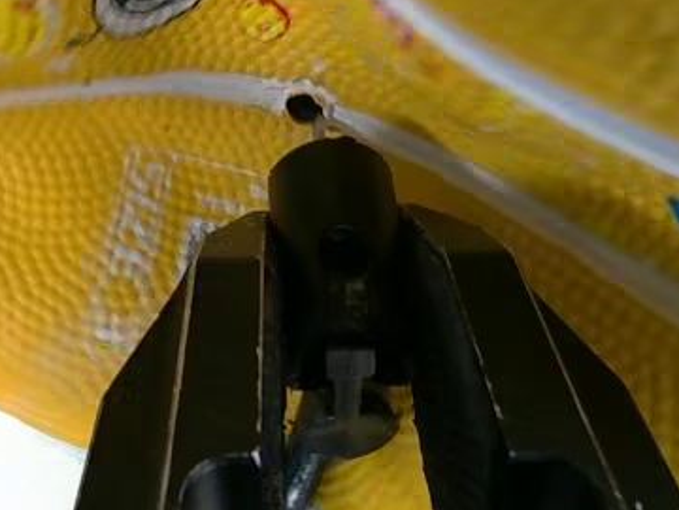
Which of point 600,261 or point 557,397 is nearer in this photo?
point 557,397

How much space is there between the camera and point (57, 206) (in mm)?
105

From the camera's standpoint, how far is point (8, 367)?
0.359 feet

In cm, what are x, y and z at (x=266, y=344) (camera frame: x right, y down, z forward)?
(-0.7, 0.8, 7.1)

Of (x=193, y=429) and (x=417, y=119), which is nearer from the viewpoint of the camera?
(x=193, y=429)

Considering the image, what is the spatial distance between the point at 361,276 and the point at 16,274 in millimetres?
53

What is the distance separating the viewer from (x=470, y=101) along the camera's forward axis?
0.281 feet

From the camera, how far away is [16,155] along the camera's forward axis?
10.3 cm

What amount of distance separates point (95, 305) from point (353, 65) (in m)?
0.052

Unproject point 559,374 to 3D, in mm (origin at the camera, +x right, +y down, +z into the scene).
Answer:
(19, 10, 69)

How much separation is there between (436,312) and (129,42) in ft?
0.180

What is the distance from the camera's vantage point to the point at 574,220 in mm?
96

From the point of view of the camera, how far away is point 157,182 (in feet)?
0.353

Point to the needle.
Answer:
[334, 203]

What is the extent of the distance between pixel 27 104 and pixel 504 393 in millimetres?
75

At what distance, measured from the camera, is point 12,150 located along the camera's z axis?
4.03 inches

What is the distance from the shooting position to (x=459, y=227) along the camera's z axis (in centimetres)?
8.9
